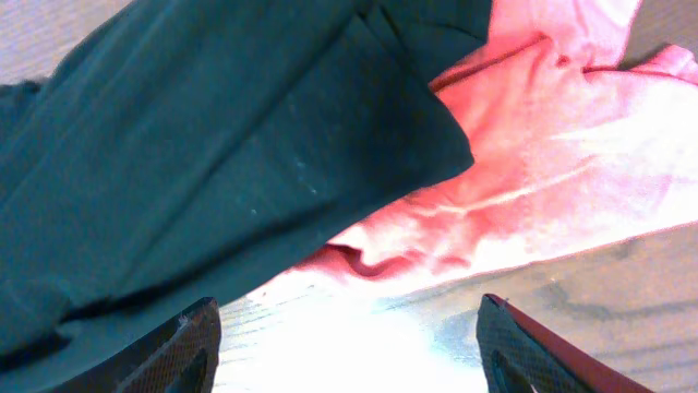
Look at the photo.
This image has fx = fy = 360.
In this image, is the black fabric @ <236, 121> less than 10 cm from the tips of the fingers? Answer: nope
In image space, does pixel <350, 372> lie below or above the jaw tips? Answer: below
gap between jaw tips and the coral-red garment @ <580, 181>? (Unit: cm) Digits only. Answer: 20.6
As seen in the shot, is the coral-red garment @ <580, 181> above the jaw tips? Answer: yep
